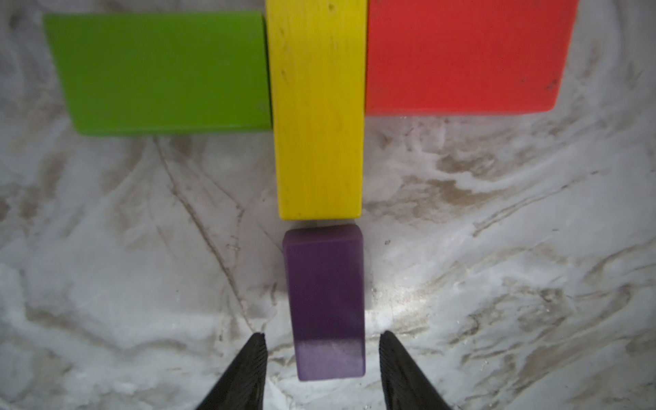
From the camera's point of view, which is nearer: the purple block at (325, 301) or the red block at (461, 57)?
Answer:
The red block
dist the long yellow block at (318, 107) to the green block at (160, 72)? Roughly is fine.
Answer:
~5 cm
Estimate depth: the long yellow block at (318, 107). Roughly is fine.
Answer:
~7 cm
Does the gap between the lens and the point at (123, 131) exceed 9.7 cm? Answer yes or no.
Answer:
No
